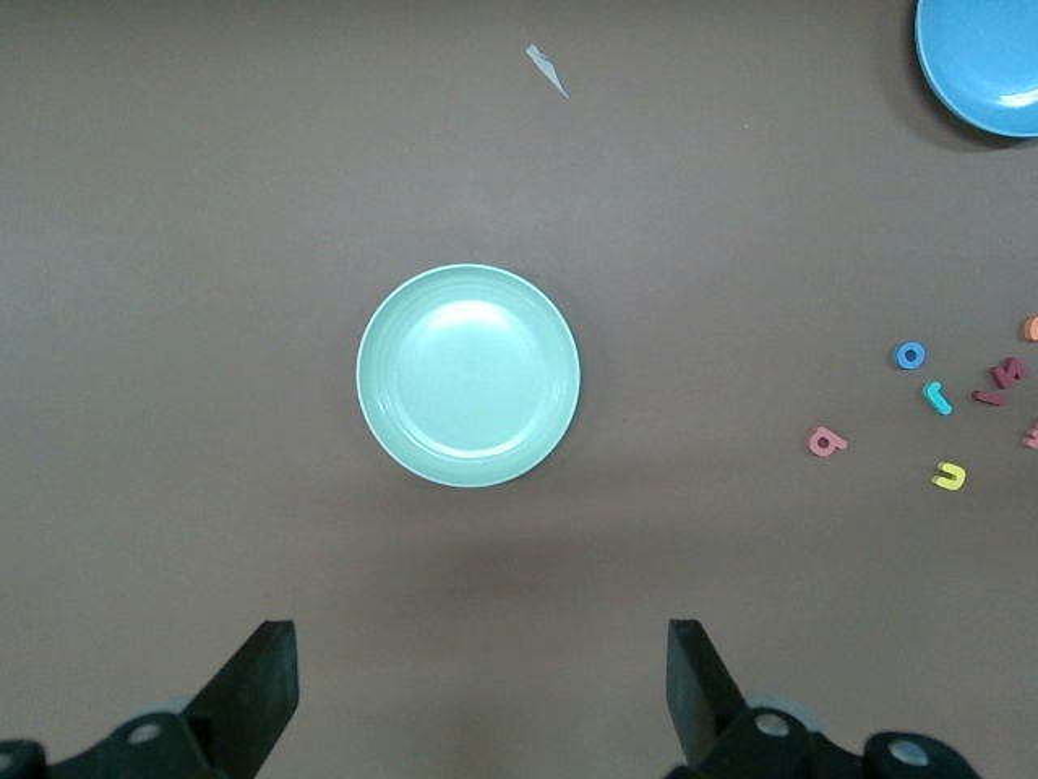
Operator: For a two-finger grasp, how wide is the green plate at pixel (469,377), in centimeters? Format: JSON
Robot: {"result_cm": 19.8}
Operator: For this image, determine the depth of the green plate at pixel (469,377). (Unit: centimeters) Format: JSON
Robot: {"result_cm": 57.1}
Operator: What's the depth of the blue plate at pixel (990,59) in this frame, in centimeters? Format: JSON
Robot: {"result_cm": 54.4}
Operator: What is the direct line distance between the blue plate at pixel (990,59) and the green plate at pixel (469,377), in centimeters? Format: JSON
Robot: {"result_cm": 53.3}
